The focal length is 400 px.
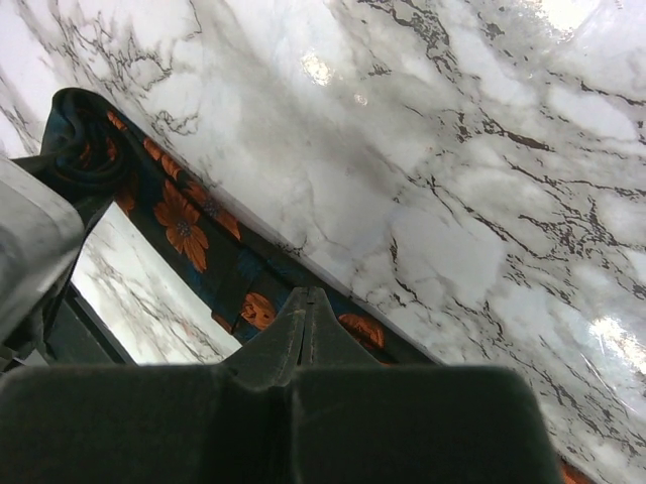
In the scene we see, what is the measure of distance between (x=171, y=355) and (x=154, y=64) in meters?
0.189

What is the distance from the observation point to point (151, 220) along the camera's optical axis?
0.686 ft

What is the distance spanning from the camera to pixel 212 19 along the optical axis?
159 mm

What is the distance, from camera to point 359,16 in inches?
5.05

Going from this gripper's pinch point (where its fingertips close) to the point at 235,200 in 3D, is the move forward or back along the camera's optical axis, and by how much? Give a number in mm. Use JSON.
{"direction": "forward", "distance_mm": 39}

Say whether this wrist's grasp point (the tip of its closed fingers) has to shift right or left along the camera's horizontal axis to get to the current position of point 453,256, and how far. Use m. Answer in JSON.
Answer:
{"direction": "right", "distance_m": 0.051}

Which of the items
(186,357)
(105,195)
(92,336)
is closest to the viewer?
(105,195)

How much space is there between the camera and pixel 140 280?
0.262 meters

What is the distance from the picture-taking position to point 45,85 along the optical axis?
24.1 cm

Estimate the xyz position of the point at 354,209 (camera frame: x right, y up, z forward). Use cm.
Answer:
(1.1, 1.4, 15.5)

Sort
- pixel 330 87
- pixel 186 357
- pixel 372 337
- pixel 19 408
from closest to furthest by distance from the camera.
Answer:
pixel 19 408, pixel 330 87, pixel 372 337, pixel 186 357

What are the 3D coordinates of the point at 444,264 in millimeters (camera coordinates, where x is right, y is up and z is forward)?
(43, -7, 143)

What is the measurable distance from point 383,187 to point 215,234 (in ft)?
0.289

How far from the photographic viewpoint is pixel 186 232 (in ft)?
0.651

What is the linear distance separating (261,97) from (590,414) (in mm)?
167

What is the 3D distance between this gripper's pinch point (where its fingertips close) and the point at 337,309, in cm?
2.6

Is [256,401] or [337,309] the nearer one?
[256,401]

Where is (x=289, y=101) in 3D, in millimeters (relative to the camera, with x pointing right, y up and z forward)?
(-14, 56, 154)

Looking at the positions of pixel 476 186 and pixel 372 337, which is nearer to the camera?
pixel 476 186

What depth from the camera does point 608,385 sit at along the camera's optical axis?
127 millimetres

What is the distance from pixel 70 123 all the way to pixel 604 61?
8.71 inches

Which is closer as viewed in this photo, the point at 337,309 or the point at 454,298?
the point at 454,298

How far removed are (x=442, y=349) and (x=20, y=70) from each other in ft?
0.989

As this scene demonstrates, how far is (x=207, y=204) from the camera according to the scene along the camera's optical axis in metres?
0.191

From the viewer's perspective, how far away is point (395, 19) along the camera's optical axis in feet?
0.403

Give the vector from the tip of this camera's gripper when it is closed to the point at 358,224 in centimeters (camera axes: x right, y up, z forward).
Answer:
(1.9, 2.7, 0.7)

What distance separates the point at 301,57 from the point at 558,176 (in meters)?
0.096
